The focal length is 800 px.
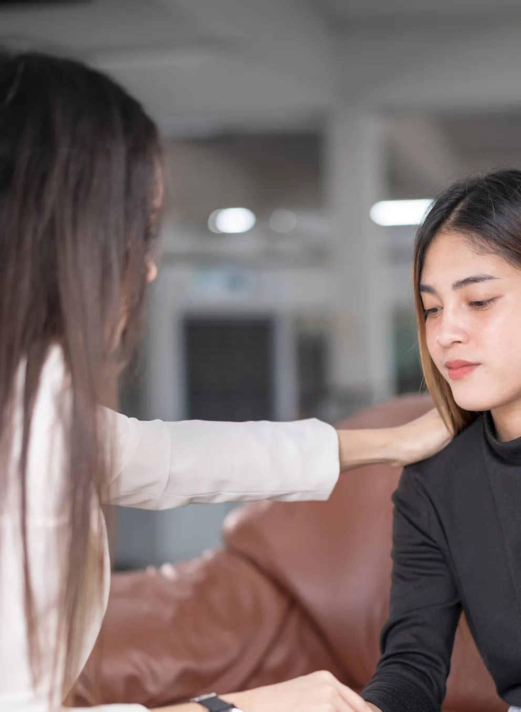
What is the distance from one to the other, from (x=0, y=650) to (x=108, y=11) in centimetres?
431

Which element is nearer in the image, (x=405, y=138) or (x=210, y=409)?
(x=405, y=138)

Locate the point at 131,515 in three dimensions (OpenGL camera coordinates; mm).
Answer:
(-903, -1116, -5586)

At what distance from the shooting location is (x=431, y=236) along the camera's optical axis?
112 centimetres

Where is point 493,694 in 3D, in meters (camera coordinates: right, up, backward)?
(0.44, -0.64, -1.51)

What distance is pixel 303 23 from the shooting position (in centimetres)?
464

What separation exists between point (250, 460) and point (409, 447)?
263mm

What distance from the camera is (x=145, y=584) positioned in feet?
5.92

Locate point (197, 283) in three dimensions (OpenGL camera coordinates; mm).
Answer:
(-666, 772, -8469)

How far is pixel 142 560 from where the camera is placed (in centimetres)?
541

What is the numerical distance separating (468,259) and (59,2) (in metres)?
3.86

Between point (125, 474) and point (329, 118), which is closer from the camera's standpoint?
point (125, 474)

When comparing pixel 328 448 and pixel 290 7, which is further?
pixel 290 7

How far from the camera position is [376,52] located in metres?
5.13

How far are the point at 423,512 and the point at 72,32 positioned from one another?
4007 mm

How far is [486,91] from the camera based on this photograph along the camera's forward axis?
499cm

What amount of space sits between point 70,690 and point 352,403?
4658mm

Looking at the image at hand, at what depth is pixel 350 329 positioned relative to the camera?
17.7ft

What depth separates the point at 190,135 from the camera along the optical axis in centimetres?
649

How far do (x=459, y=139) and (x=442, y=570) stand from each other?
6684 mm

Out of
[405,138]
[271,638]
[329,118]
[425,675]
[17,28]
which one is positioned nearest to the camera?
[425,675]

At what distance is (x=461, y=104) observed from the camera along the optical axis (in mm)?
5094

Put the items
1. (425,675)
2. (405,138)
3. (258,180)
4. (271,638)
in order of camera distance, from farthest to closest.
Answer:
(258,180), (405,138), (271,638), (425,675)
